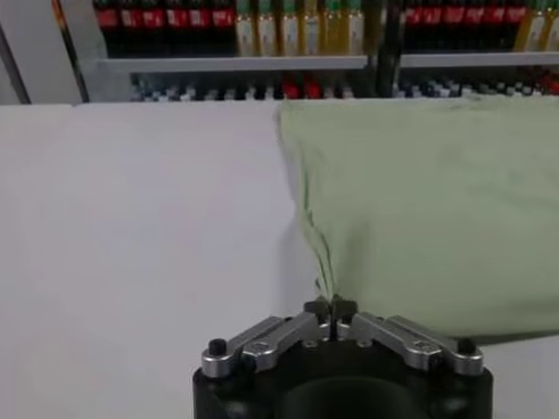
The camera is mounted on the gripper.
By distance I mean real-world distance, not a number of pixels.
The segment joining the point at x=347, y=113 and the point at x=473, y=19 has a length of 0.951 m.
The point at x=162, y=73 has a depth from the camera of 1.505 m.
The camera is separated from the point at x=348, y=169 by 0.437 m.
In the comparison between the point at x=473, y=19 and the point at x=132, y=83, the closer to the camera is the point at x=473, y=19.
The distance separating the point at x=132, y=83 and the point at x=162, y=73 is roughly 0.136 m.
